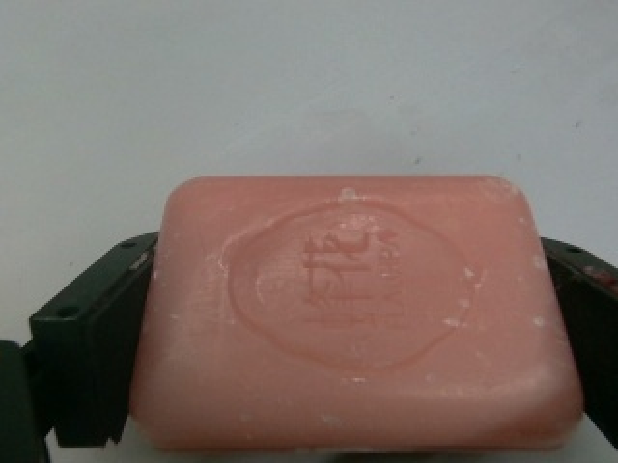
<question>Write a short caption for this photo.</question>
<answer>Pink soap bar between gripper fingers</answer>
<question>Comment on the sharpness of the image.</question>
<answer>Slightly soft and grainy</answer>
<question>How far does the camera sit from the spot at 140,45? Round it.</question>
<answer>I'd estimate 15 cm.</answer>
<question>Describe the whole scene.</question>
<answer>A pink bar of soap with rounded corners sits between two dark gripper fingers. An oval outline and some characters are stamped into its top face, and small pale flecks dot its surface. Behind it is a plain pale grey surface with a few tiny dark specks.</answer>
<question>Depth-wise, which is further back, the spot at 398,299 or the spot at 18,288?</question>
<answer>I think the spot at 18,288.</answer>
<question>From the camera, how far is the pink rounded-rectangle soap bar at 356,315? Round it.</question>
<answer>Roughly 7 cm from the viewpoint.</answer>
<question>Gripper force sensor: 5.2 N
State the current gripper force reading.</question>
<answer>The gripper force sensor reads 5.2 N.</answer>
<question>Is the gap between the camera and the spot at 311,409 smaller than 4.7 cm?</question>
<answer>Nope.</answer>
